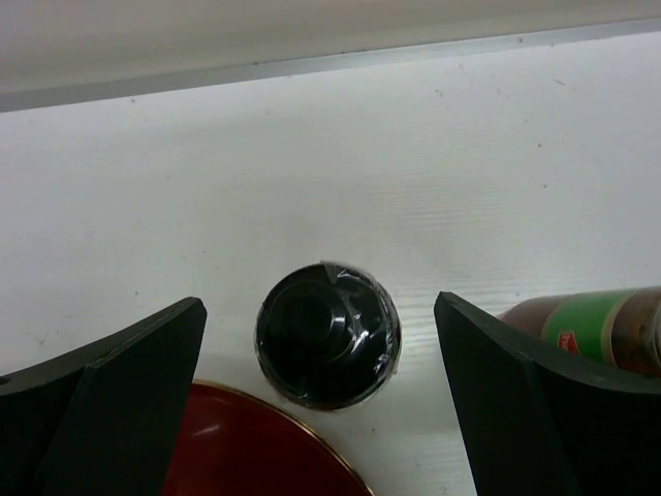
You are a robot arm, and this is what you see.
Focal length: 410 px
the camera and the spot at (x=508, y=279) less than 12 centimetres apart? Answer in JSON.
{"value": false}

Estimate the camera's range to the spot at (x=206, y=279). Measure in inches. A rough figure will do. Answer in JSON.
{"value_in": 11}

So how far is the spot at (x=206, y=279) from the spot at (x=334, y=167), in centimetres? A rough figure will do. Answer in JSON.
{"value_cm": 12}

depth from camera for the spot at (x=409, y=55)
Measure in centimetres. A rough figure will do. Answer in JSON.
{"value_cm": 32}

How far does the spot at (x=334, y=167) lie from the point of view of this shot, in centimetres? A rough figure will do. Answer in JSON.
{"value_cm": 30}

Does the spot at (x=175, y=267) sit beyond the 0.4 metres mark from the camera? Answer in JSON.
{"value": false}

